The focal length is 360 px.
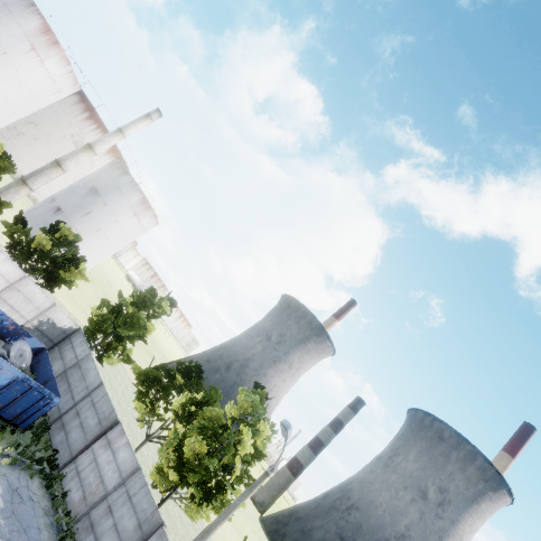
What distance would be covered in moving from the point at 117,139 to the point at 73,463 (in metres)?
42.5

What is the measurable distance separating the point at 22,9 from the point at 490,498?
113 meters

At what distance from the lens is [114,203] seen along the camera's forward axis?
52.8 m

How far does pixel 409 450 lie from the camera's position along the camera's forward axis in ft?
283

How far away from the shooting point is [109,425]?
19811mm

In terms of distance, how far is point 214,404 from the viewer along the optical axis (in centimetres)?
2748

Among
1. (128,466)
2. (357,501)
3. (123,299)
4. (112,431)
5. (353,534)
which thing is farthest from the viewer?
(357,501)

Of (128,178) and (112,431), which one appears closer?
(112,431)

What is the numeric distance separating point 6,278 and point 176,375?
40.4 ft

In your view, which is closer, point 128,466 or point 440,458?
point 128,466

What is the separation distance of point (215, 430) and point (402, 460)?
78.5 meters

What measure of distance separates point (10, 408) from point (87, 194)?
42.6m

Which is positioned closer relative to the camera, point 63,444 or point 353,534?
point 63,444

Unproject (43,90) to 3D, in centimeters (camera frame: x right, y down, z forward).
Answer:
(-2806, -2223, 3997)

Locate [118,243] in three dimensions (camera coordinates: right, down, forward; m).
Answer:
(-25.08, -4.62, 56.21)

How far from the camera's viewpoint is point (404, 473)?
272ft

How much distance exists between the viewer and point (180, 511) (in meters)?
34.6

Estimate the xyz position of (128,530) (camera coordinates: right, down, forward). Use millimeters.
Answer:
(-6466, 11442, 16590)

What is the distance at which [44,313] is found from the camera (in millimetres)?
22693

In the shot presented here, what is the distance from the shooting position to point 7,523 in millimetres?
13496

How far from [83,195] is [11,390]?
4270 cm

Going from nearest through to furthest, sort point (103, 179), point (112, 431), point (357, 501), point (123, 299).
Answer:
1. point (112, 431)
2. point (123, 299)
3. point (103, 179)
4. point (357, 501)

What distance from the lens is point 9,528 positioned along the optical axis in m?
13.5
